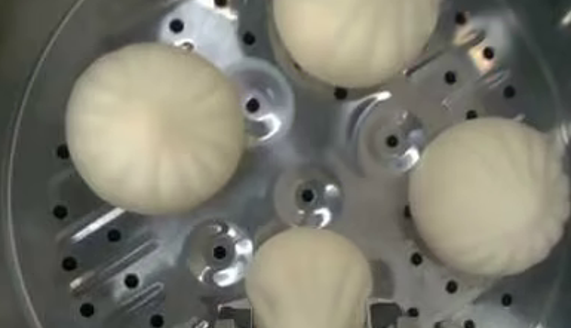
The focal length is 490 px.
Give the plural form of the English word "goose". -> The plural of "goose" is "geese".
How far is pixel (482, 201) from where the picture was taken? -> 19.8cm.
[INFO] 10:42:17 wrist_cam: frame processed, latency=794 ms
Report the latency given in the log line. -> 794 ms
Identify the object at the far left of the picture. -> It is a round, pale bun with pleats that looks like a steamed bun.
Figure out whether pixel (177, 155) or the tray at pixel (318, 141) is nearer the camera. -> Pixel (177, 155).
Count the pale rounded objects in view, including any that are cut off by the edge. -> There are four pale rounded objects.
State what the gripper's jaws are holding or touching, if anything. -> The jaws are on either side of the pale bun at the bottom centre and appear to be gripping it.
